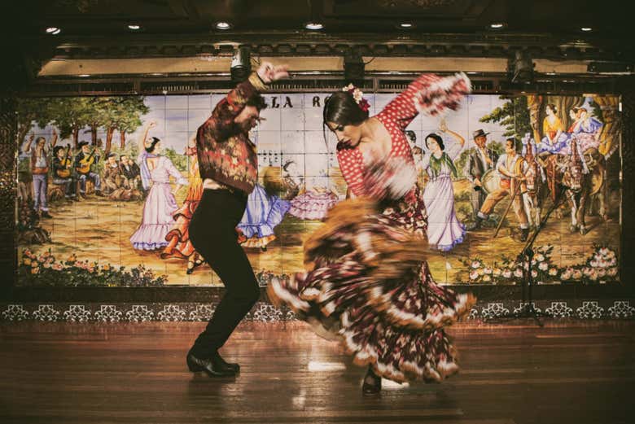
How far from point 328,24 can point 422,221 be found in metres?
3.47

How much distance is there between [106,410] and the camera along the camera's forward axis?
7.68 ft

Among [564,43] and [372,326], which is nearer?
[372,326]

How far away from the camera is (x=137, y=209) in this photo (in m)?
5.70

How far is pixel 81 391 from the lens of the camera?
105 inches

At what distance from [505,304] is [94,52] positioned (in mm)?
5377

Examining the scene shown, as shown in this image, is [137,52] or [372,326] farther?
[137,52]

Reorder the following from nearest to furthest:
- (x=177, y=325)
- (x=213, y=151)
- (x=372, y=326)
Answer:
(x=372, y=326), (x=213, y=151), (x=177, y=325)

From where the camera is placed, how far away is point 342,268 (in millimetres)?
2443

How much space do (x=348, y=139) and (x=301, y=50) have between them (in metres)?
3.46

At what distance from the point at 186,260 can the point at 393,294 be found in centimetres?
376

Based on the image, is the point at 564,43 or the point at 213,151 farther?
the point at 564,43

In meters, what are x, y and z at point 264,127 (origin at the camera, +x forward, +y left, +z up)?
(5.71, 0.59, 0.95)

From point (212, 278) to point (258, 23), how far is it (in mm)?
2857

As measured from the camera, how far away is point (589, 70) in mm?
5750

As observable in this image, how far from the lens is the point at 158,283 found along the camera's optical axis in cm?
567

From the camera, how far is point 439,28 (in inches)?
219

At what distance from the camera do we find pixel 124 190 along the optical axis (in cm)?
572

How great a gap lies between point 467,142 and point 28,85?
196 inches

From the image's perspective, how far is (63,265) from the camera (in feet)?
18.8

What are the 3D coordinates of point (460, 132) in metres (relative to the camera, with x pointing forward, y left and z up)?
(5.68, -1.59, 0.89)

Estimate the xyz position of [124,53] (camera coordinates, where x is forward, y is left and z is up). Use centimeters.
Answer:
(577, 219, 180)

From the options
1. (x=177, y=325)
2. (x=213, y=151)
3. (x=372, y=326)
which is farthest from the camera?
(x=177, y=325)
